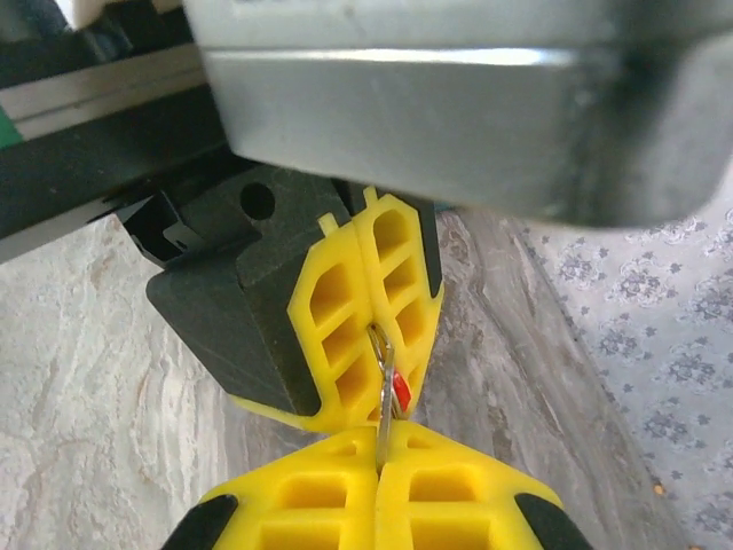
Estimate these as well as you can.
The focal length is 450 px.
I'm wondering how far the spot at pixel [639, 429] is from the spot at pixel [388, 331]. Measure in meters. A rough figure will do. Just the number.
0.64
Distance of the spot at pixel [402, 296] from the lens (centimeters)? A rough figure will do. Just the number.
11
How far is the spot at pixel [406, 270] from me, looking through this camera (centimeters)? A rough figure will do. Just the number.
11
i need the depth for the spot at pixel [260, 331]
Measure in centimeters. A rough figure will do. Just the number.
8
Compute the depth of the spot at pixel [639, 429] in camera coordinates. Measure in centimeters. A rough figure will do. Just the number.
59
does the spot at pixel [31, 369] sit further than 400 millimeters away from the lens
no
